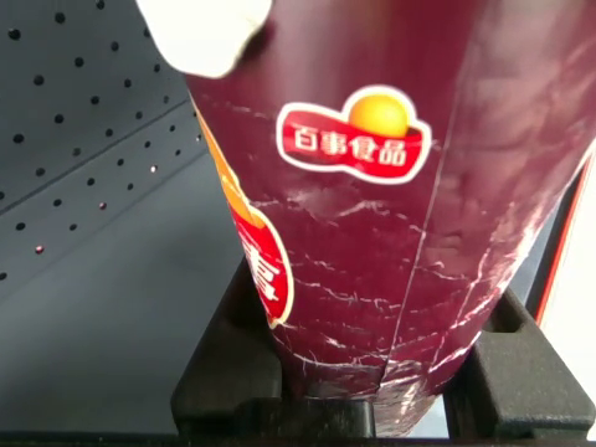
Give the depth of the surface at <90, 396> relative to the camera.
25.3 centimetres.
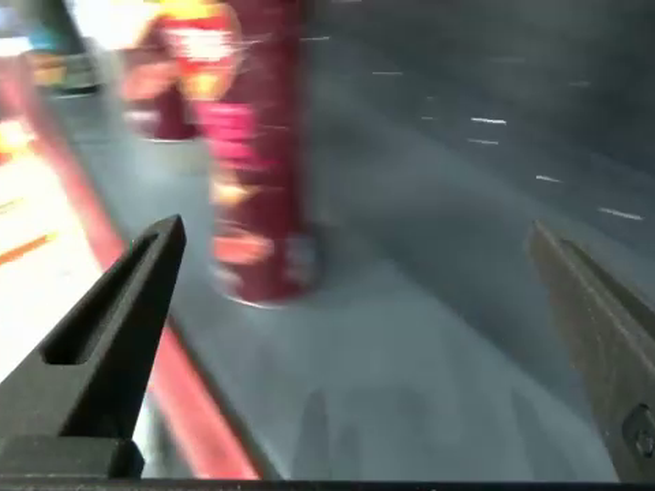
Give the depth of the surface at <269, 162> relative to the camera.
23.5 centimetres.
